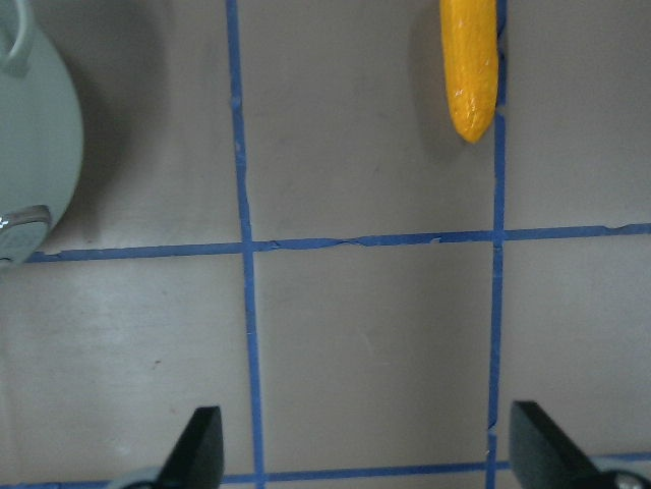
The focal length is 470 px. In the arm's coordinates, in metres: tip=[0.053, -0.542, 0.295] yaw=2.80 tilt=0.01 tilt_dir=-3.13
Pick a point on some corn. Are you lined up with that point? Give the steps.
Corn: at (471, 66)
Where the gripper would land: (338, 278)
Offset right in the picture ≈ 0.110 m
Offset up in the picture ≈ 0.181 m
Picture right, in the arm's axes = (cos(yaw), sin(yaw)) = (cos(2.80), sin(2.80)) = (-0.942, 0.335)
Picture up, in the arm's axes = (-sin(yaw), cos(yaw)) = (-0.335, -0.942)
Move = offset right · picture right + offset up · picture up = 0.110 · (-0.942, 0.335) + 0.181 · (-0.335, -0.942) = (-0.164, -0.134) m
Goal = tip + move = (0.053, -0.542) + (-0.164, -0.134) = (-0.111, -0.676) m
Length of the move = √((-0.164)² + (-0.134)²) = 0.212 m
Lined up (within 0.02 m)? 0.212 ≥ 0.02, so no
